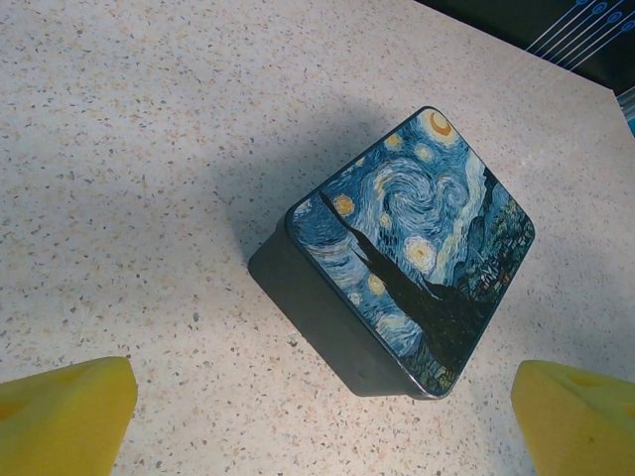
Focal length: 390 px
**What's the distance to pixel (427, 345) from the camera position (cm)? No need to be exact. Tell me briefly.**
From the lens, pixel (427, 345) is about 21 centimetres away.

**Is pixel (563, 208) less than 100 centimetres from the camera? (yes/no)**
yes

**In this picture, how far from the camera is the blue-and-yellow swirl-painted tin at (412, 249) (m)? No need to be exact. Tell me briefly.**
The blue-and-yellow swirl-painted tin at (412, 249) has a depth from the camera of 0.23 metres.

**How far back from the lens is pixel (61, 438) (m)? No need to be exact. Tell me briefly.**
Measured from the camera, pixel (61, 438) is 0.07 metres away.

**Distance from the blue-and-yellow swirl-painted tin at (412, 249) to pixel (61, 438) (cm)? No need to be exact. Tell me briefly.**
The real-world distance between pixel (61, 438) and the blue-and-yellow swirl-painted tin at (412, 249) is approximately 19 centimetres.

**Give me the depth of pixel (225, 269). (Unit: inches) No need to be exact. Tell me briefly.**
From where the picture was taken, pixel (225, 269) is about 10 inches away.

